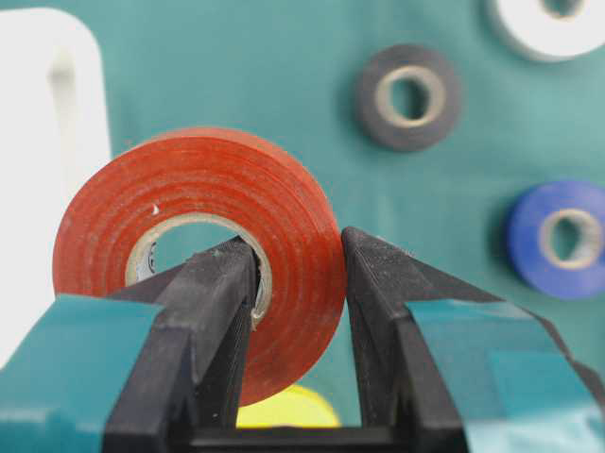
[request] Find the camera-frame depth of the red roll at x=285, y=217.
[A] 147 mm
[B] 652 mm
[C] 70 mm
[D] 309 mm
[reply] [A] 147 mm
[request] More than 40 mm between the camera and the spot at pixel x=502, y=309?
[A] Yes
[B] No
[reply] [A] Yes
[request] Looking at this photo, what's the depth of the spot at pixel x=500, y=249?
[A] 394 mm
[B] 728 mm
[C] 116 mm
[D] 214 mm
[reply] [A] 394 mm
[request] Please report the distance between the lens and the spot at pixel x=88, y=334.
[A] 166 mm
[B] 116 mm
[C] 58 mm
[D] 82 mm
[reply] [D] 82 mm
